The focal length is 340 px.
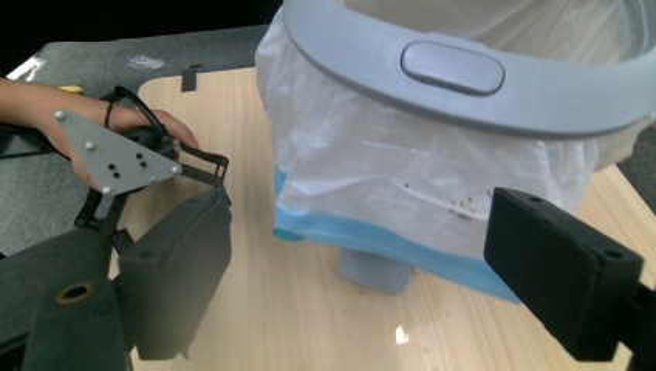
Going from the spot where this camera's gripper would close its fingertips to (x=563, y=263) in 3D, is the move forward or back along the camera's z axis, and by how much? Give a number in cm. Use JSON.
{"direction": "back", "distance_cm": 4.2}

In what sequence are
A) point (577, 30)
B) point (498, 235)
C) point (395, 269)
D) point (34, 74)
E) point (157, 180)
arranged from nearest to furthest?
point (498, 235), point (577, 30), point (157, 180), point (395, 269), point (34, 74)

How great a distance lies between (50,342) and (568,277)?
93 millimetres

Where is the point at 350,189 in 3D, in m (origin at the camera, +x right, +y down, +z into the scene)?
(0.012, 0.002, 0.176)

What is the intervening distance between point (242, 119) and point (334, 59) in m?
0.33

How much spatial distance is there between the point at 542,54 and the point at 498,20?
43 millimetres

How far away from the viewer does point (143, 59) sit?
1.48 meters

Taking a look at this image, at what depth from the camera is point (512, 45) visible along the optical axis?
272 millimetres

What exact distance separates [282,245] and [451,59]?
0.27 meters

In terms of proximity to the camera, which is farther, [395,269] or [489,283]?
[395,269]

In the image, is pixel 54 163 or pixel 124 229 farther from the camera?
pixel 54 163

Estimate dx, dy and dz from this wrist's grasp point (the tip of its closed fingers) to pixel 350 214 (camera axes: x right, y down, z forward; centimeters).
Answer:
(0.4, 1.0, 7.7)

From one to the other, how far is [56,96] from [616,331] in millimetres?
413

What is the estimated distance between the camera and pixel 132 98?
0.30m

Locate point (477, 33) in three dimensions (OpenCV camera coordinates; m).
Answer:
(0.123, -0.125, 0.275)

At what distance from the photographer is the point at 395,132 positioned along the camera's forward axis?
0.15 metres

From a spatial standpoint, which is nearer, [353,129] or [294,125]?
[353,129]

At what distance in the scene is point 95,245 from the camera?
428 mm

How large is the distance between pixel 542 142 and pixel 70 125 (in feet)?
0.98

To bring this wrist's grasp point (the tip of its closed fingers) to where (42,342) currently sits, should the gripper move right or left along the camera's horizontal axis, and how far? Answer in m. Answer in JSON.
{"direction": "left", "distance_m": 0.051}

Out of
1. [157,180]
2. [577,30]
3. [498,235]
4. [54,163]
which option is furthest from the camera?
[54,163]

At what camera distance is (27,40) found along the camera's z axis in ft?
4.17

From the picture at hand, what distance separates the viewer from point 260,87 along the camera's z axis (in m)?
0.20

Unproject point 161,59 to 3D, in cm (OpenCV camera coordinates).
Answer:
(-73.7, -55.8, 148.6)

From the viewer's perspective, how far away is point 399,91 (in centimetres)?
13.5

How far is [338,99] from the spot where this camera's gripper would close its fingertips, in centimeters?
6.0

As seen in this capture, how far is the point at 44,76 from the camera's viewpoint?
142.9cm
